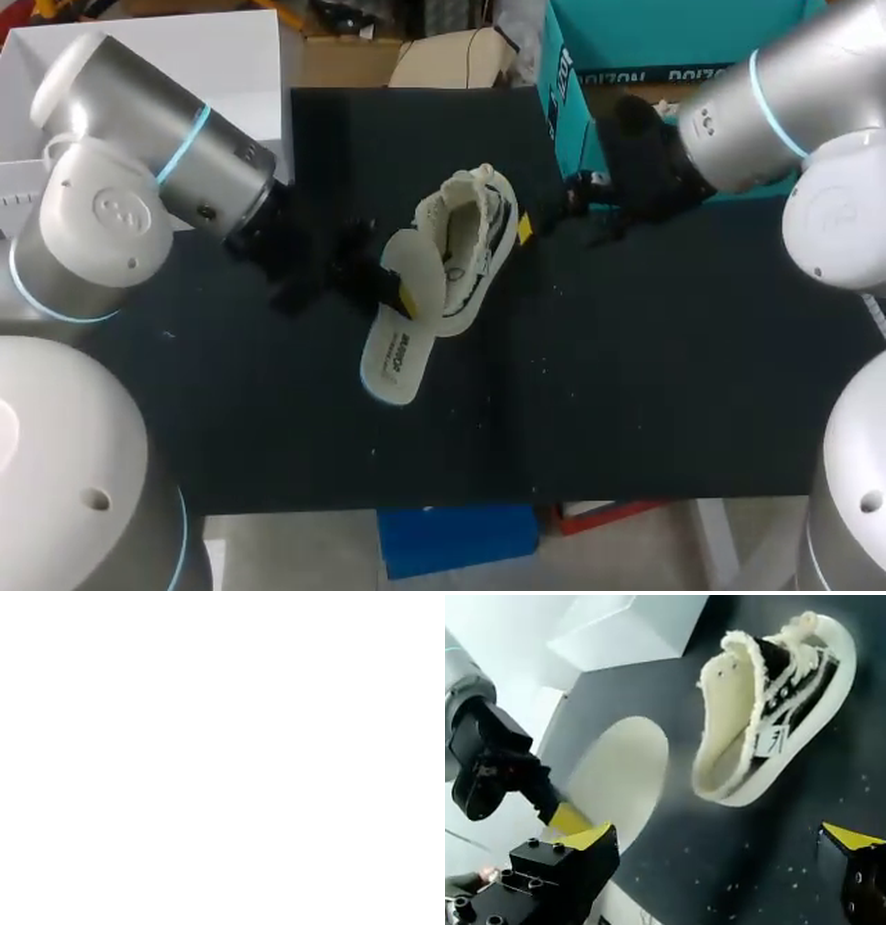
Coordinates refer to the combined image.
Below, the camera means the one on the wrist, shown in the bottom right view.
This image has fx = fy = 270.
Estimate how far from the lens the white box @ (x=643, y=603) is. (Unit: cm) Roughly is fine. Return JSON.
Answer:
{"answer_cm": 38}
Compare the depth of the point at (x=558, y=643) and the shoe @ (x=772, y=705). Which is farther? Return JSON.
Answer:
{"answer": "point at (x=558, y=643)"}
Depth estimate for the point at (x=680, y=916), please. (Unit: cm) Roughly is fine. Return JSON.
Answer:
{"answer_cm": 31}
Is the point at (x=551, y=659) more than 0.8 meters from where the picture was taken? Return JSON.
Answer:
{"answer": true}
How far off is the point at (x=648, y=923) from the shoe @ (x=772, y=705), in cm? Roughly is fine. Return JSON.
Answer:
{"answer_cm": 129}
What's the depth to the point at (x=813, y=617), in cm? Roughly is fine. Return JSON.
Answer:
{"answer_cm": 22}
